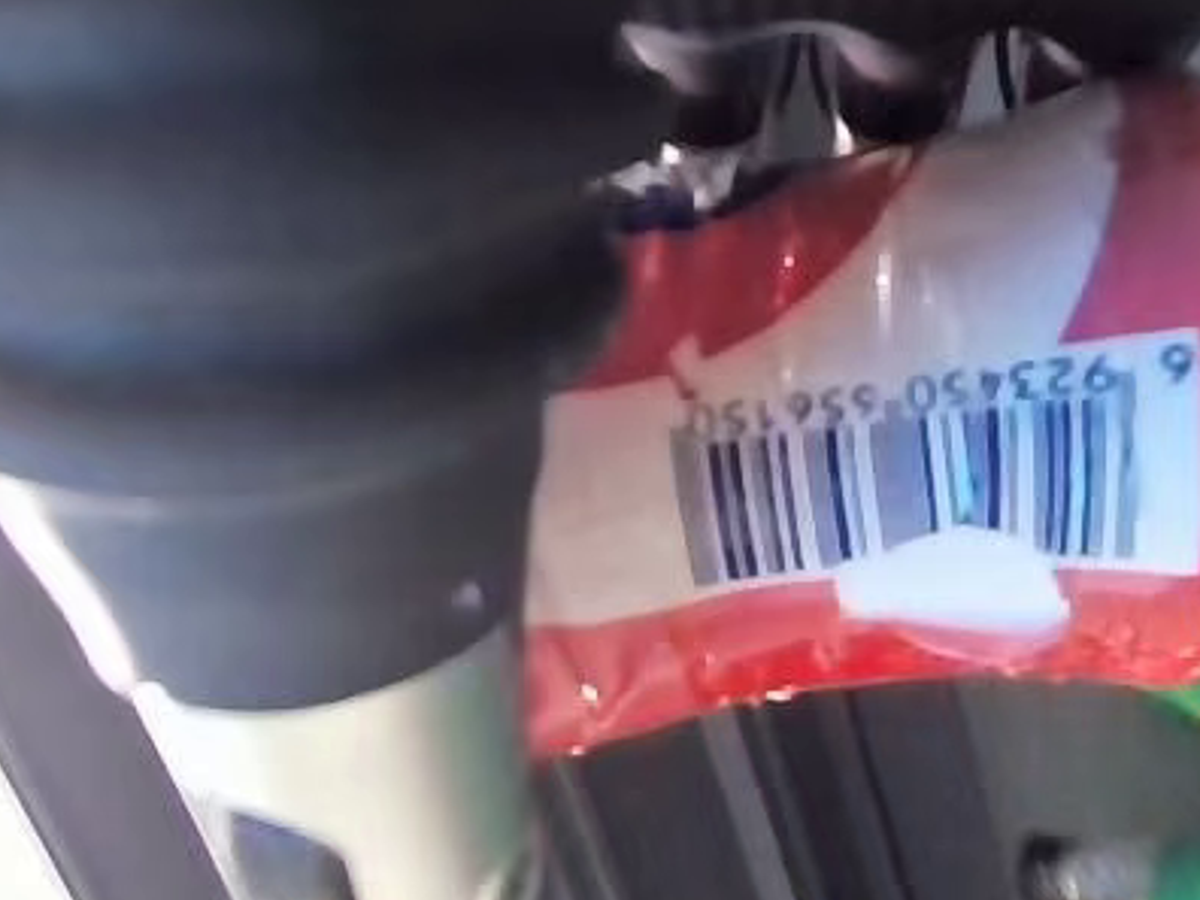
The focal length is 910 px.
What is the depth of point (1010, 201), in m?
0.09
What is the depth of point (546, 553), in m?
0.10
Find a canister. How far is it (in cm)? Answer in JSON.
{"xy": [986, 450], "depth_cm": 9.1}
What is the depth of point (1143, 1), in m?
0.08
